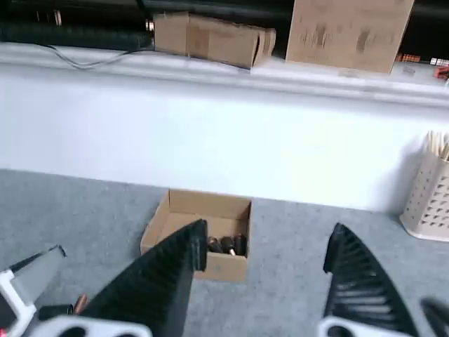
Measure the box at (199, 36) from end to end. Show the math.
Real size ≈ 19.9 cm
Endpoints: (154, 28), (271, 51)
Apparent size = √((271 − 154)² + (51 − 28)²) = 119 px
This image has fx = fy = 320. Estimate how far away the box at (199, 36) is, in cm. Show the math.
Distance = focal length × real size / apparent size = 320 × 19.9 / 119 = 53.5 cm
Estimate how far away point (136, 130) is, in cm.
61.6
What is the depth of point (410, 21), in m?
0.582
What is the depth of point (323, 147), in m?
0.599
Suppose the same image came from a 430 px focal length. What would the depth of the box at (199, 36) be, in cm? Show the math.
Distance = focal length × real size / apparent size = 430 × 19.9 / 119 = 71.9 cm
